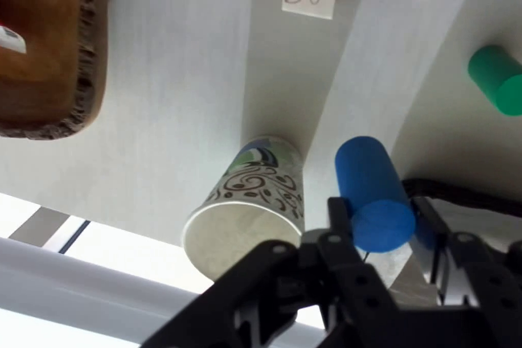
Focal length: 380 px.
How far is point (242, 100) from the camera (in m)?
0.31
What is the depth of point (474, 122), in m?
0.31
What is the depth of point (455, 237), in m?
0.13
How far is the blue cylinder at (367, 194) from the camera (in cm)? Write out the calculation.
Physical size ≈ 2.5 cm
Opposite edges: (347, 201), (401, 185)
Apparent size = sqrt((401 - 347)^2 + (201 - 185)^2) = 56 px
Depth = focal length * physical size / apparent size = 380 * 2.5 / 56 = 17.0 cm
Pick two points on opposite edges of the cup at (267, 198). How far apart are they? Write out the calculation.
Physical size ≈ 12.4 cm
Opposite edges: (207, 277), (300, 156)
Apparent size = sqrt((300 - 207)^2 + (277 - 156)^2) = 153 px
